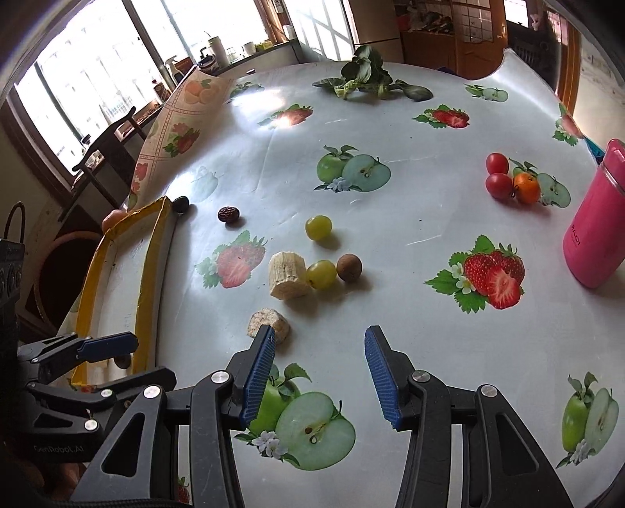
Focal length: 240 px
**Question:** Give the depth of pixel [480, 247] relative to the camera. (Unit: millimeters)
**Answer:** 181 mm

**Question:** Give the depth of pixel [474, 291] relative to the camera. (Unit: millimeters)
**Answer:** 162 mm

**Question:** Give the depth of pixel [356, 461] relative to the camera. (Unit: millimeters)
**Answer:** 122 mm

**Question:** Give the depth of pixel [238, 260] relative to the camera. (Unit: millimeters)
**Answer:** 254 mm

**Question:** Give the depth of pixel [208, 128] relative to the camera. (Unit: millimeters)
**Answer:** 404 mm

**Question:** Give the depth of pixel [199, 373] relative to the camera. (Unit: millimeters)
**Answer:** 193 mm

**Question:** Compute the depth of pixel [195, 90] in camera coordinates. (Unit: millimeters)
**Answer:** 393 mm

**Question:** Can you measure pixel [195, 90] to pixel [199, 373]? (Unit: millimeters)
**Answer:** 587 mm

